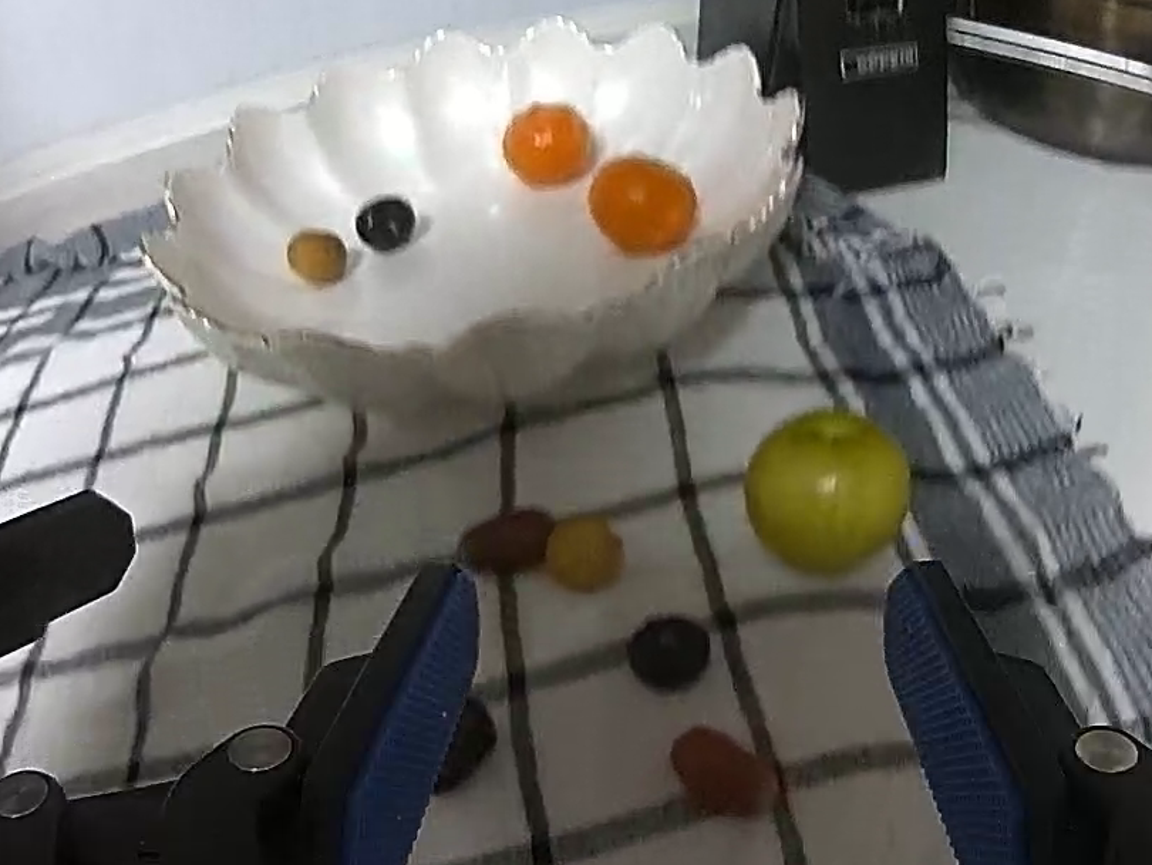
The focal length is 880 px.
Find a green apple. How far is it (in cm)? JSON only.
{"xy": [829, 491], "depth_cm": 23.3}
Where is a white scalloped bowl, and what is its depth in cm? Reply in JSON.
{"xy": [272, 303], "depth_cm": 35.8}
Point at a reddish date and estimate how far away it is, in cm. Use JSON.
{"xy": [507, 538], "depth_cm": 25.7}
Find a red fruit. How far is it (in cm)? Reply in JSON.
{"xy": [720, 768], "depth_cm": 19.7}
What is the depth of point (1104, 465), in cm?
27.8
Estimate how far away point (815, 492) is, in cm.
23.4
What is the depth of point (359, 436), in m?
0.31
